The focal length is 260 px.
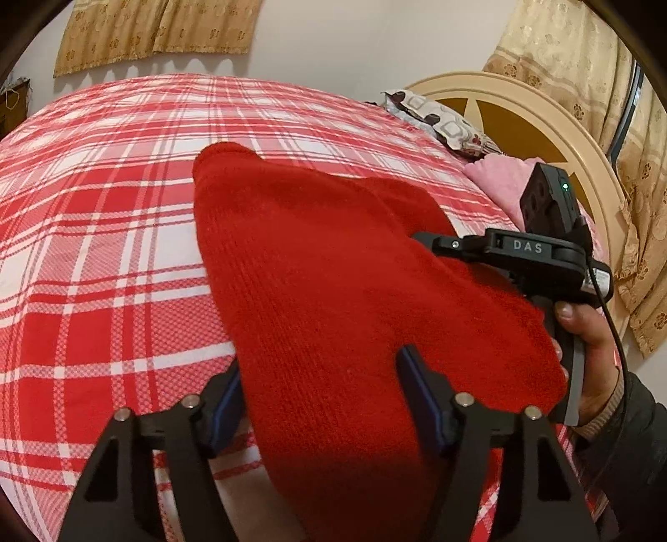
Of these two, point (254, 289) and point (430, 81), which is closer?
point (254, 289)

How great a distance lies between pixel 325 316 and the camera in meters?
0.109

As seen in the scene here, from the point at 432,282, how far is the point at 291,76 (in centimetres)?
196.1

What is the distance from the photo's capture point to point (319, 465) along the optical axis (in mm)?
73

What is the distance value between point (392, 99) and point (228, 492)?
134.0 cm

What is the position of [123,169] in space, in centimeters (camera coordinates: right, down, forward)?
(-19.8, -11.2, 17.2)

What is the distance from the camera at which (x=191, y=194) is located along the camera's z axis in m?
0.180

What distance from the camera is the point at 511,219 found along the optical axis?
51.3 cm

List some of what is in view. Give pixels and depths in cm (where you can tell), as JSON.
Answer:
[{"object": "headboard", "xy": [542, 109]}, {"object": "pink cloth", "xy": [496, 175], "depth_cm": 54.9}, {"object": "red knit garment", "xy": [334, 292], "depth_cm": 12.0}, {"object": "red-and-white checked bedspread", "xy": [104, 250]}]

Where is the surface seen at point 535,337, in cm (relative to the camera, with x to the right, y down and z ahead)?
(14.8, 3.7, 13.2)

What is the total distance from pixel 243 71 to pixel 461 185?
1685mm

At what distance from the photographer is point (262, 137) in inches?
11.64

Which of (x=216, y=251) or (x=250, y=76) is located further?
(x=250, y=76)

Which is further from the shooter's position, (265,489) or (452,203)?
(452,203)

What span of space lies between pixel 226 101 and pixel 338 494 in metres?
0.610

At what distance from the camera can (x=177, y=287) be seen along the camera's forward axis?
127mm

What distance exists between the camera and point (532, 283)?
152mm

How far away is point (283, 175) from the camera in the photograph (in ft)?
0.536
